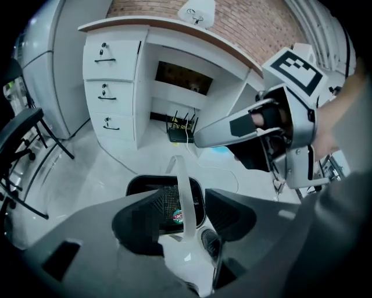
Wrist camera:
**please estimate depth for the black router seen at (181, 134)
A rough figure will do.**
869 mm

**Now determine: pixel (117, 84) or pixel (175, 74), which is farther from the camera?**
Pixel (175, 74)

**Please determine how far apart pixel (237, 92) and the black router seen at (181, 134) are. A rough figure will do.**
605 mm

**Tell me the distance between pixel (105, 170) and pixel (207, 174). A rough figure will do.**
722 mm

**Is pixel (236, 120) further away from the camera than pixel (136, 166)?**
No

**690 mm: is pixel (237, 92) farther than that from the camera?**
No

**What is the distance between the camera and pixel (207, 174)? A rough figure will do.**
672 mm

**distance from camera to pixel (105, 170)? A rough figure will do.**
428 mm

